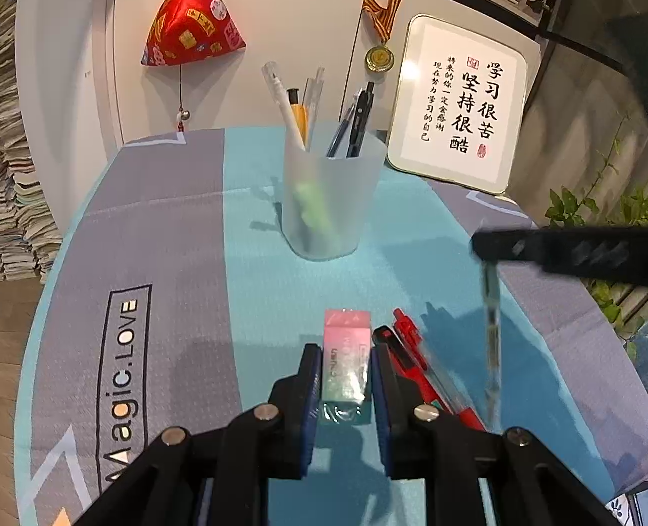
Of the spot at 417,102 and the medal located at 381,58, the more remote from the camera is the medal located at 381,58.
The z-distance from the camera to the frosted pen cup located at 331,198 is 21.3 centimeters.
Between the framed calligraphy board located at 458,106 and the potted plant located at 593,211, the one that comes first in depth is the framed calligraphy board.
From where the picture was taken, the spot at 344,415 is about 11.6 centimeters away.
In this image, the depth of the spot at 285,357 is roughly 19.0 centimeters.
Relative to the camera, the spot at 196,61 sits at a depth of 49.2 centimeters.
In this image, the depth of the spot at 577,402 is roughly 17.4 centimeters.
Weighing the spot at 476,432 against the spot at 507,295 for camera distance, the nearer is the spot at 476,432.
